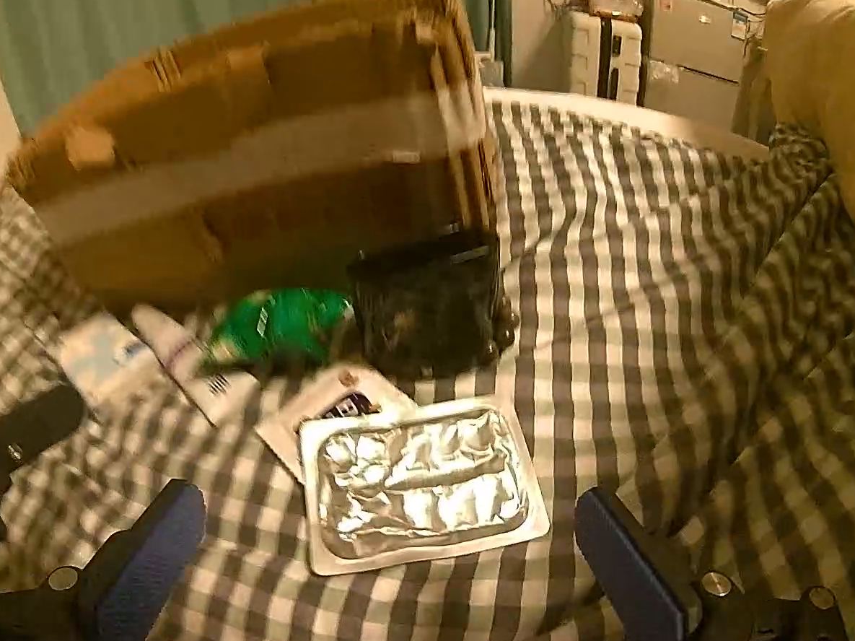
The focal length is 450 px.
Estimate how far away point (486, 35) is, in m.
1.46
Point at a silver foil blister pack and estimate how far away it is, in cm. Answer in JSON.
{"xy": [418, 486], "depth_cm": 17.4}
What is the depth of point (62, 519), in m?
0.17
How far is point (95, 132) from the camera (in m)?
0.15
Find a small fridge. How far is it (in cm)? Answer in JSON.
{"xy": [692, 46], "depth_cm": 98.2}
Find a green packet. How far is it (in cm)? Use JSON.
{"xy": [277, 324], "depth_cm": 21.3}
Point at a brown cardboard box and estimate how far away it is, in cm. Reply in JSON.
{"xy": [262, 162], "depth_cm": 18.1}
